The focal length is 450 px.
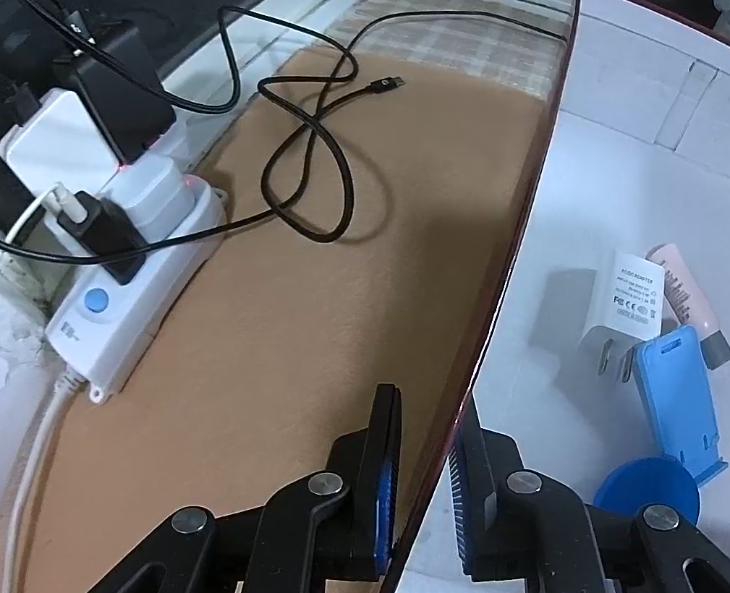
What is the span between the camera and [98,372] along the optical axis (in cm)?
18.4

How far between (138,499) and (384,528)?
0.16 meters

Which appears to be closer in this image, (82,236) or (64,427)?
(82,236)

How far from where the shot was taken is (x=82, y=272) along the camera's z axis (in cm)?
20.8

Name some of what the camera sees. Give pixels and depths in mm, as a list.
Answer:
- blue plastic phone stand [678, 388]: 157 mm
- pink tube [685, 294]: 180 mm
- white plug adapter [627, 301]: 176 mm
- blue round dish [649, 489]: 142 mm

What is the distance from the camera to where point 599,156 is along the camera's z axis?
0.25 m

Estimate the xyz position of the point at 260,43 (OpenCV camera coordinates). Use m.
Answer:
(-0.091, -0.203, 0.313)

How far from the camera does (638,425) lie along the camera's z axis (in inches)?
6.76

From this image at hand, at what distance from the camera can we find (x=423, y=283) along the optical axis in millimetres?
218

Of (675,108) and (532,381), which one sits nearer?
(532,381)

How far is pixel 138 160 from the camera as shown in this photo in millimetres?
199

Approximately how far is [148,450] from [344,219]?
0.515 feet

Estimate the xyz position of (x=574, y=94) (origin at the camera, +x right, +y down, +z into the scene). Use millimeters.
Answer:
(138, -137, 254)

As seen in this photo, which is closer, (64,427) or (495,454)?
(495,454)

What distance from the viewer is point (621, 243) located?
8.54 inches

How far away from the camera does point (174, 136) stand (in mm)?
214

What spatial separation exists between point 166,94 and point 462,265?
176 mm

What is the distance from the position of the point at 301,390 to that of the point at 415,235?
0.324ft
